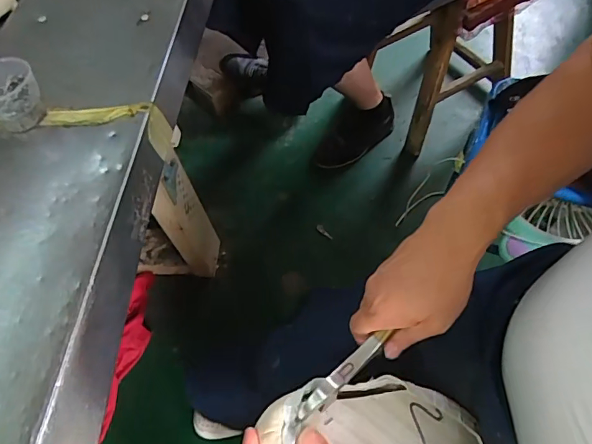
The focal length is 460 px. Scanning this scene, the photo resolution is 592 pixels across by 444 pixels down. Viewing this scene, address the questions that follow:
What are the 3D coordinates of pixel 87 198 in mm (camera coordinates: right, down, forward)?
(-189, -22, 424)

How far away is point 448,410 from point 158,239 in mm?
812

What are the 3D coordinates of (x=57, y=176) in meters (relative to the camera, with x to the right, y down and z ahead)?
(-0.222, -0.043, 0.437)

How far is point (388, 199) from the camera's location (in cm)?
119.2

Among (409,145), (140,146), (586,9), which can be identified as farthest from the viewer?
(586,9)

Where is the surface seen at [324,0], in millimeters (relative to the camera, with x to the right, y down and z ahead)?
(55, -428, 864)

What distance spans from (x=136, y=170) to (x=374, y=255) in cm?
75.0

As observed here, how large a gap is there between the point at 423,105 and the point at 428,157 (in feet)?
0.577

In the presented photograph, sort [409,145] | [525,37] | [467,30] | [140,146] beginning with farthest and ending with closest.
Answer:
[525,37] → [409,145] → [467,30] → [140,146]

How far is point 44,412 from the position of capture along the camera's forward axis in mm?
331

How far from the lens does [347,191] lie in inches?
47.77

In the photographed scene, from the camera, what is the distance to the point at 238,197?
4.104 feet

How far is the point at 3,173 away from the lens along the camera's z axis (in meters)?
0.444

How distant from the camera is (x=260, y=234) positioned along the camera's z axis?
3.902ft

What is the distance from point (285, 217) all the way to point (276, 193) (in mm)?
79

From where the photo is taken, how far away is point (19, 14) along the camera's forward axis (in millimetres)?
565

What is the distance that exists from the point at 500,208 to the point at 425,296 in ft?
0.312

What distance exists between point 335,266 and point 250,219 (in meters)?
0.266

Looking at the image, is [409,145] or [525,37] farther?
[525,37]

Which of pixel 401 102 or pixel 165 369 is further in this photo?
pixel 401 102

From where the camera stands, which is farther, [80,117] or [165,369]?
[165,369]

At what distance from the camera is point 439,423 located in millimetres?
420

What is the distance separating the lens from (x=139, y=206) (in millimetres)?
443
